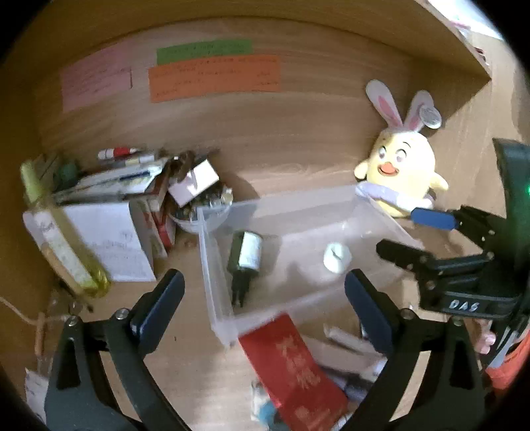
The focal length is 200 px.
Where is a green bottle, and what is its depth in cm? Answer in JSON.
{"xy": [245, 252], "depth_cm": 24.0}
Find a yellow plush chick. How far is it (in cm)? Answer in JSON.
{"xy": [400, 163], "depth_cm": 30.0}
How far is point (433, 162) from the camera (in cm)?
27.6
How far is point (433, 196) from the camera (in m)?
0.336
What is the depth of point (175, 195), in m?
0.274
